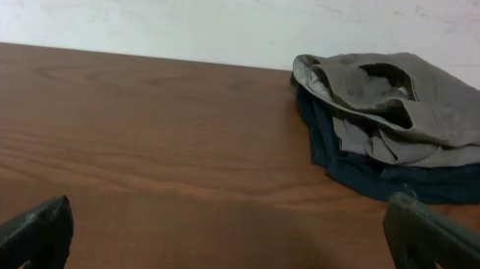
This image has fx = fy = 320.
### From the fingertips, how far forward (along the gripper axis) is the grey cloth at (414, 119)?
Around 20.4cm forward.

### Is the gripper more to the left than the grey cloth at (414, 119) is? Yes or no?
yes

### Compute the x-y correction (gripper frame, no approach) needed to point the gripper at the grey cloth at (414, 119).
It's 18.4cm right and 7.1cm down in the gripper's frame.

